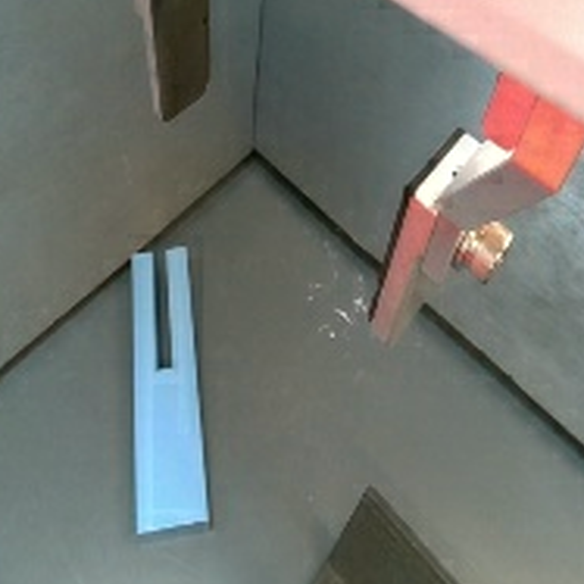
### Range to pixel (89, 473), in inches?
About 11 in.

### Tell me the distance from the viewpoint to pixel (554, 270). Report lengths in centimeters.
About 32 cm.

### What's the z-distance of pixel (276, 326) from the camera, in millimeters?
About 344 mm.

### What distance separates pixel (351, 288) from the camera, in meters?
About 0.36 m.

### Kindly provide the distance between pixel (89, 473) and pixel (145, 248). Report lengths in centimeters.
About 13 cm.

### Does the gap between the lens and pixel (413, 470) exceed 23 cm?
Yes.

